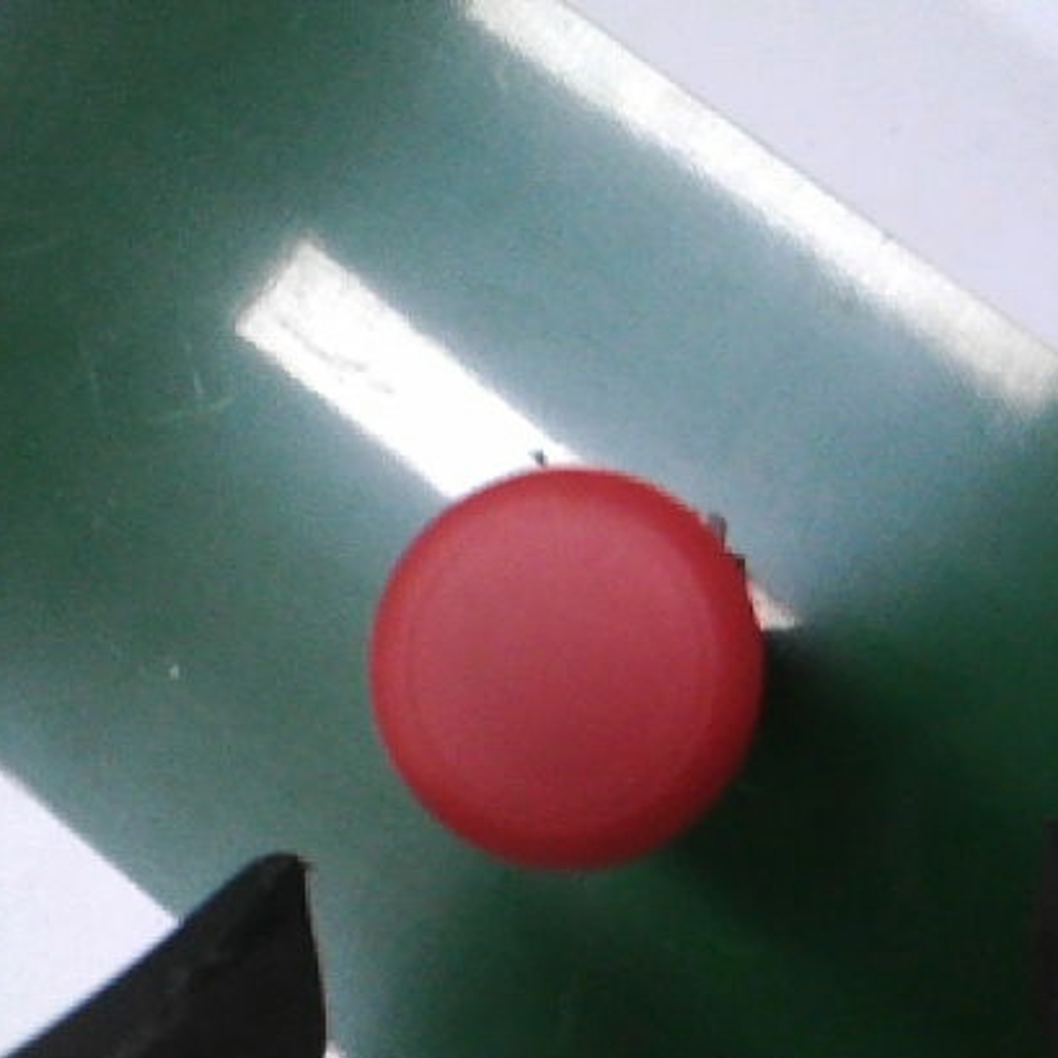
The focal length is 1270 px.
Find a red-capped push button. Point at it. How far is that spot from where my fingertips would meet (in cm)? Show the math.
Where the fingertips would meet: pixel (693, 940), depth ≈ 11.7 cm
Red-capped push button: pixel (562, 640), depth ≈ 11.1 cm
Forward = object depth − fingertip depth = 11.1 − 11.7 = -0.6 cm
Right of the fingertips ≈ -1.2 cm
Down from the fingertips ≈ -2.8 cm
Straight-line distance = √(forward² + right² + down²) = √((-0.6)² + (-1.2)² + (-2.8)²) = 3.1 cm
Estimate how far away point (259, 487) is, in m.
0.20
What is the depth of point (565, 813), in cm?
11.0
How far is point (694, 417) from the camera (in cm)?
19.4
